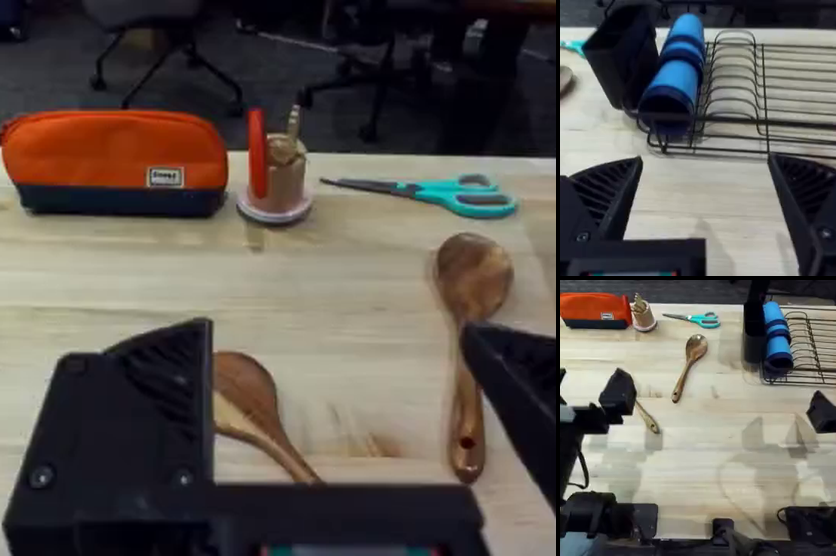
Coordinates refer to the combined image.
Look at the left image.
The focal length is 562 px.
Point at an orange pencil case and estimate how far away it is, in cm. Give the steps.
Pixel: (116, 160)
Endpoints: (1, 160), (227, 164)
Size in the image = sqrt((227 - 1)**2 + (164 - 160)**2) = 226 px
Actual size ~ 23.4 cm
Distance = focal length * actual size / size in the image = 562 * 23.4 / 226 = 58.2 cm
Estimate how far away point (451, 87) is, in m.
2.806
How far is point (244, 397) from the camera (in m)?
0.425
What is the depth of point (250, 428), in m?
0.410
